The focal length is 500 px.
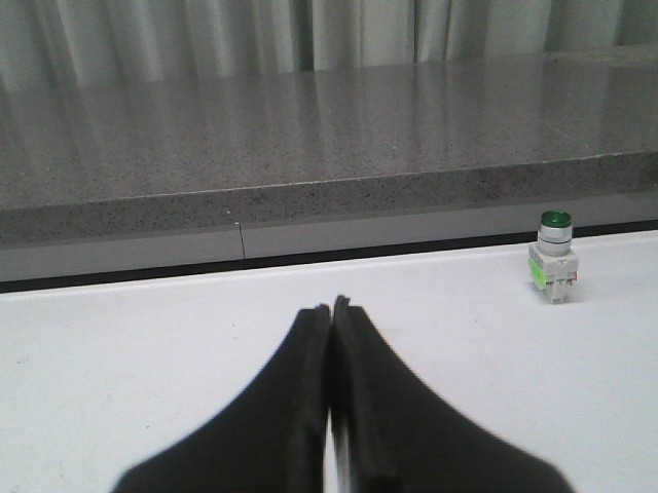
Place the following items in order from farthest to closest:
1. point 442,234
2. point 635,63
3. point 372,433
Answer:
point 635,63 → point 442,234 → point 372,433

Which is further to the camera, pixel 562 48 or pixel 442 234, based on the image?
pixel 562 48

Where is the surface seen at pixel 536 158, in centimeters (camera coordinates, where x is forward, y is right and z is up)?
(51.9, 21.1, 6.7)

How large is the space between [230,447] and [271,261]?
0.499 m

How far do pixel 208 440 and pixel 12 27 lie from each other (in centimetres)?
120.4

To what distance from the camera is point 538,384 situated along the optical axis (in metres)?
0.372

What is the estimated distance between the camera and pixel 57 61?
1.064 metres

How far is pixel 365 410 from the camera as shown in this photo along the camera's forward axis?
0.240 feet

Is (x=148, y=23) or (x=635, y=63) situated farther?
(x=148, y=23)

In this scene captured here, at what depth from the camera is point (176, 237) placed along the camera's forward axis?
1.728ft

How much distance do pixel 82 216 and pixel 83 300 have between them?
0.086m

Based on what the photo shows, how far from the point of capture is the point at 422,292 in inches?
19.20

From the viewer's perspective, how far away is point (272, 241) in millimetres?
543

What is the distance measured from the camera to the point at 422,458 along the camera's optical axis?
6.1cm

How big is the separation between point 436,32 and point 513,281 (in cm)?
72.3

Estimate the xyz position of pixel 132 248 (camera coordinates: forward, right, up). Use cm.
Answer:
(52.8, -20.6, -2.5)

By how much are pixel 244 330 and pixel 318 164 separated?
0.198 meters

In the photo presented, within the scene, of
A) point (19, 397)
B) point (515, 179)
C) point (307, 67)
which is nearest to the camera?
point (19, 397)

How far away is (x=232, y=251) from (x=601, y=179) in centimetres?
39.3

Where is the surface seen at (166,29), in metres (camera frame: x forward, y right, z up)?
(1.029, -0.332, 0.394)

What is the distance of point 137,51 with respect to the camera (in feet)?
3.452

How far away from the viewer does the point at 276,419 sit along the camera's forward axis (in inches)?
2.79

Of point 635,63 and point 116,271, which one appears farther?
point 635,63
